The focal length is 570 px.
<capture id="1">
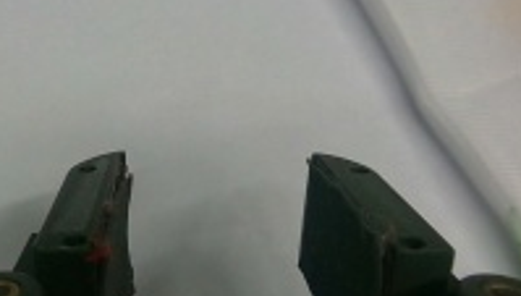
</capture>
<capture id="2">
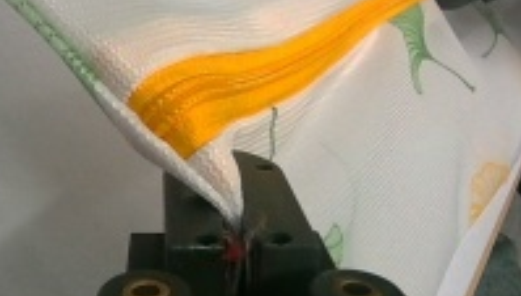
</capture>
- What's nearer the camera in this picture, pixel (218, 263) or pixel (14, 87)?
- Pixel (218, 263), by the look of it.
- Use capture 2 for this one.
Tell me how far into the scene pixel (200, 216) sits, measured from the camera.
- It's about 9.2cm away.
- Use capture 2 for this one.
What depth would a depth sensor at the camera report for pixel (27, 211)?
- Its depth is about 12.1cm.
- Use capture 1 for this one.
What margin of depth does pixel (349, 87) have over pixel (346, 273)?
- 8.1cm more distance.
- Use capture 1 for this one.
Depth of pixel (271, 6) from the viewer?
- Roughly 17.5cm.
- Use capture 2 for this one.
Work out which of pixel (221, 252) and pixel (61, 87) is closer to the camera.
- It's pixel (221, 252).
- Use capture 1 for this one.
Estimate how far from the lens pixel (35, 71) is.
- It's roughly 14.4cm from the lens.
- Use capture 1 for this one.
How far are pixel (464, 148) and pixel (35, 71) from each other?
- Estimated: 11.8cm.
